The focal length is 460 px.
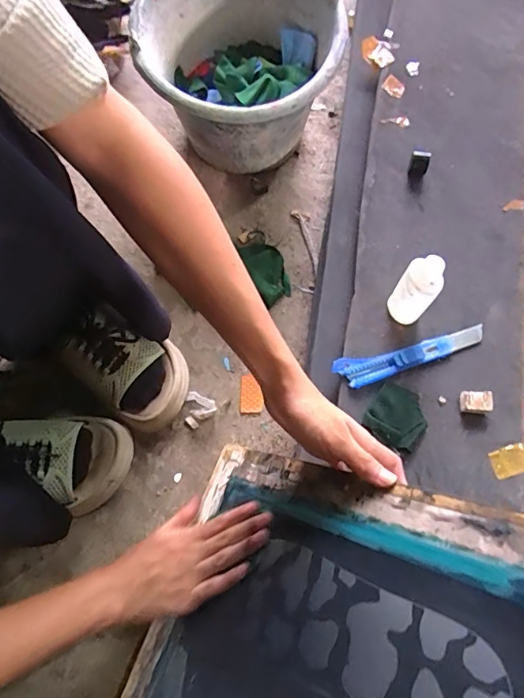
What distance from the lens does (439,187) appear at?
57.1 centimetres

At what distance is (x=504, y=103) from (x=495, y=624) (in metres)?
0.630

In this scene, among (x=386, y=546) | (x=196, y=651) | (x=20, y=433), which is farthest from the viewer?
(x=20, y=433)

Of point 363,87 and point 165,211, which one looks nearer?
point 165,211

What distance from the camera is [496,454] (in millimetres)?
457

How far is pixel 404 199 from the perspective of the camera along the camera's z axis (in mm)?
563

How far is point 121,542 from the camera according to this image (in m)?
0.493

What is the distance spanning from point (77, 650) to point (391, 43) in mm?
815

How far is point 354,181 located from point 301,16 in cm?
21.3

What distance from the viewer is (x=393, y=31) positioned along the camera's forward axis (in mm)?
642

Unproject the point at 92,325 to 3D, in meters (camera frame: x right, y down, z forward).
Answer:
(-0.182, -0.024, 0.494)

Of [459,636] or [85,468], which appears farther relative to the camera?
[85,468]

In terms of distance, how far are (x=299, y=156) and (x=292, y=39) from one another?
0.140 m

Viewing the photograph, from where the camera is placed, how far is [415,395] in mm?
479

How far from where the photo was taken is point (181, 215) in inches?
12.43

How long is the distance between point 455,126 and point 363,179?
151 mm

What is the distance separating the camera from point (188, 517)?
0.455 metres

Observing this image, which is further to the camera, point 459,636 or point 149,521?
point 149,521

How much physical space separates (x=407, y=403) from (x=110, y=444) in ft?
1.045

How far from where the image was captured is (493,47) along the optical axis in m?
0.648

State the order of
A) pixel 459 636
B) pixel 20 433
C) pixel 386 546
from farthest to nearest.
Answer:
pixel 20 433
pixel 386 546
pixel 459 636

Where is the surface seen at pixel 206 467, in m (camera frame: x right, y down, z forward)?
(-0.063, 0.136, 0.519)

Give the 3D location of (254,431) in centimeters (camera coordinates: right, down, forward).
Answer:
(-0.8, 9.7, 53.1)
